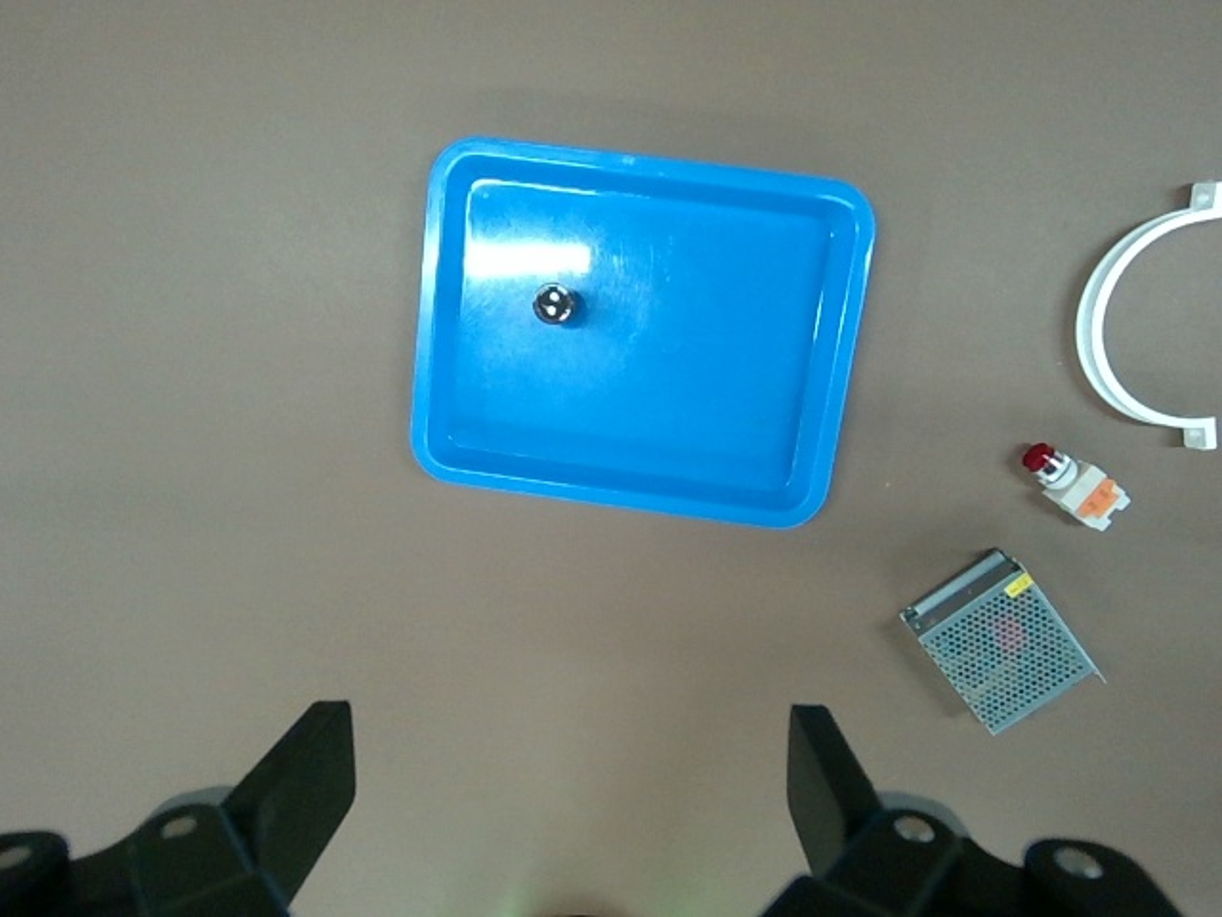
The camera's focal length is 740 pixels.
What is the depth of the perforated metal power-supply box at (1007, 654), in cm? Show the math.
Real size ≈ 12.2 cm
Opposite edges: (953, 579), (1042, 703)
Size in the image = √((1042 - 953)² + (703 - 579)²) = 153 px
Depth = focal length × real size / size in the image = 740 × 12.2 / 153 = 59.0 cm
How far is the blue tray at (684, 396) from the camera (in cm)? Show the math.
Real size ≈ 33.4 cm
Opposite edges: (420, 307), (851, 358)
Size in the image = √((851 - 420)² + (358 - 307)²) = 434 px
Depth = focal length × real size / size in the image = 740 × 33.4 / 434 = 56.9 cm
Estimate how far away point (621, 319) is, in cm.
59.3
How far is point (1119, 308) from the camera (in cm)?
57.0
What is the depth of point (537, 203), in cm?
57.9
